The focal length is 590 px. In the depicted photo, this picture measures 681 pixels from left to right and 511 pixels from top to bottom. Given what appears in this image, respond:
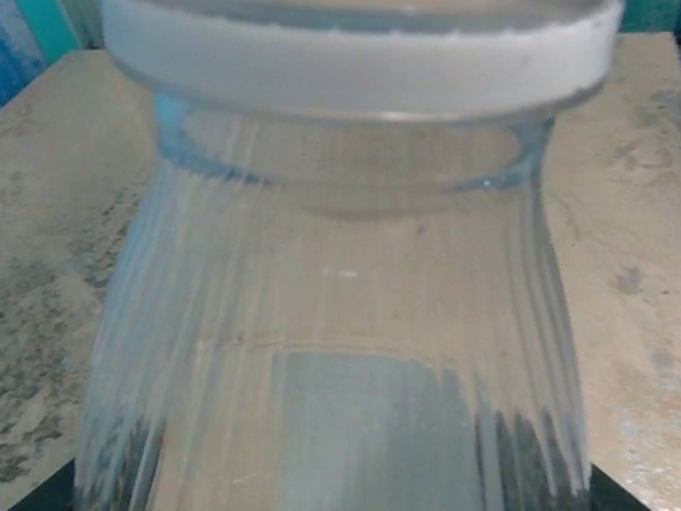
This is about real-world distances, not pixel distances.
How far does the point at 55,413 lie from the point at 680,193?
42.9 centimetres

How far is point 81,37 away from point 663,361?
2.589 ft

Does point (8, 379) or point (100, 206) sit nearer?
point (8, 379)

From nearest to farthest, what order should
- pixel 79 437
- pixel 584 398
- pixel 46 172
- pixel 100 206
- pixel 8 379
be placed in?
pixel 584 398 < pixel 79 437 < pixel 8 379 < pixel 100 206 < pixel 46 172

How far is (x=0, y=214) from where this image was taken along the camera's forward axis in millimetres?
511

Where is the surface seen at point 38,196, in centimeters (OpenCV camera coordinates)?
(-27.3, -5.3, 52.4)

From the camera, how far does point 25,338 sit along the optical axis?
1.310 feet

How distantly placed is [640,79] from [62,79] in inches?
24.65

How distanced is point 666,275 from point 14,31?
737mm

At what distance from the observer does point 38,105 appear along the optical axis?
65.9cm

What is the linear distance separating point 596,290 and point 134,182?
38.0 centimetres

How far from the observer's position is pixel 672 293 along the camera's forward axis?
34.9 cm

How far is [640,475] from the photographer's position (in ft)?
0.916

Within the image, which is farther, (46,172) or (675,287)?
(46,172)

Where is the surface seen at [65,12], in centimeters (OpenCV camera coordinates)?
(-36.7, -32.4, 76.6)

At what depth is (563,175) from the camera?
0.438 metres

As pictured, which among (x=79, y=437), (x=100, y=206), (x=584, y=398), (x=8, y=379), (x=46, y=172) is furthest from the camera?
(x=46, y=172)

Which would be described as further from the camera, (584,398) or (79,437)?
(79,437)

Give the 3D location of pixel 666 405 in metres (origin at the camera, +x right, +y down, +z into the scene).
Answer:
(0.163, 0.075, 0.301)

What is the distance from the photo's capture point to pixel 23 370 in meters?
0.379

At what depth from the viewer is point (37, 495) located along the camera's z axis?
2.68 inches

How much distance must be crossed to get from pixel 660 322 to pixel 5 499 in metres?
0.374

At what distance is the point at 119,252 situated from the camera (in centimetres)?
45.0
